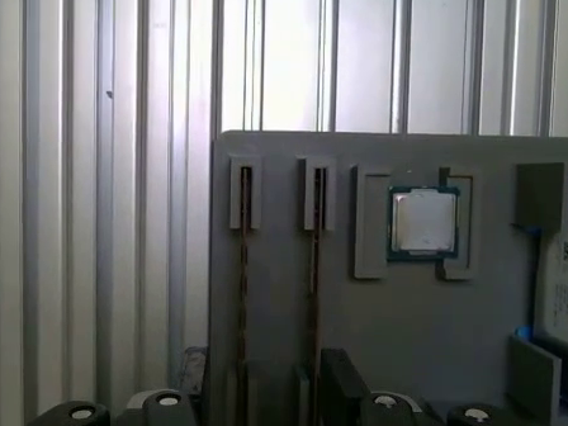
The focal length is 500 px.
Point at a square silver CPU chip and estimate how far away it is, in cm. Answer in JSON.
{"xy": [422, 212], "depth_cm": 25.3}
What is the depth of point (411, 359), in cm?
26.9
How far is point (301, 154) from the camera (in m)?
0.26
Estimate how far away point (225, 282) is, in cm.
26.7
